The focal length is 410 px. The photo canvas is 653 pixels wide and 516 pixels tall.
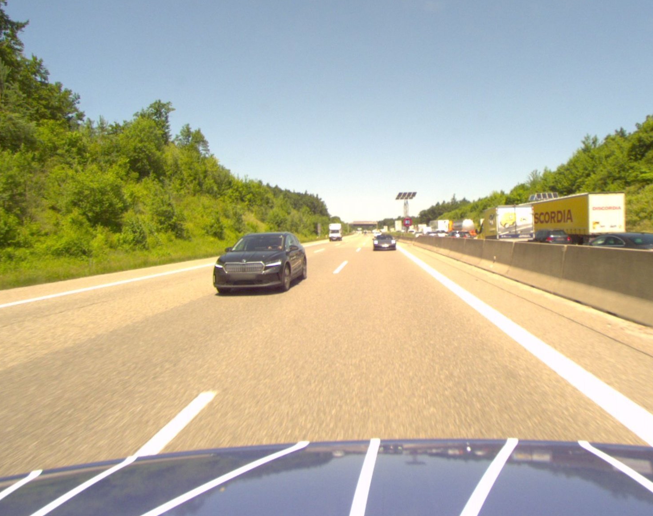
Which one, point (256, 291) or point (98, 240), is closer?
point (256, 291)

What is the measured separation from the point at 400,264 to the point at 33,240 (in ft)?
59.6

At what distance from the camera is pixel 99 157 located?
36465mm

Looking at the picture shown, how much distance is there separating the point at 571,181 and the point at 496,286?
68.9 meters

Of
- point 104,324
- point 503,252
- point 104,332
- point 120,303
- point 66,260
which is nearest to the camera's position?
point 104,332

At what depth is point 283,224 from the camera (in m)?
76.0

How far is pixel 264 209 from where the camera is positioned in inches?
3041

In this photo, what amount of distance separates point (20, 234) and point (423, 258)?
66.9 feet

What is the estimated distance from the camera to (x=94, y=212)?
2775 cm

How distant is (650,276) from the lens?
5.68 m

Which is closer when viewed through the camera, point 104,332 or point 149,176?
point 104,332

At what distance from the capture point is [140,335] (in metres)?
7.53

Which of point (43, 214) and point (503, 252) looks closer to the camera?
point (503, 252)

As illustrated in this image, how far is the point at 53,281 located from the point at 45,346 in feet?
36.3

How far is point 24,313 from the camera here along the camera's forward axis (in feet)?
34.2

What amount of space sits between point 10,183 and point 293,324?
2093 centimetres

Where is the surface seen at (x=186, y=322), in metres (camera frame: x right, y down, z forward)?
(-2.64, 1.23, 8.40)

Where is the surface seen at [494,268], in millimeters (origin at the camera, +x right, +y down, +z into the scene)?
(5922, 378, 13492)

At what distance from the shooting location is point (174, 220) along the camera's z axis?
1426 inches

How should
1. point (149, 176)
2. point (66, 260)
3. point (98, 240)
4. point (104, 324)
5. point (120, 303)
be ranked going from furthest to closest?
point (149, 176) → point (98, 240) → point (66, 260) → point (120, 303) → point (104, 324)

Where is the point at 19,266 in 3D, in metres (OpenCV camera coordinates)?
(-13.55, 0.29, 20.21)

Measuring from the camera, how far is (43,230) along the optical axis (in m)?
24.9

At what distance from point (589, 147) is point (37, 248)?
259 ft
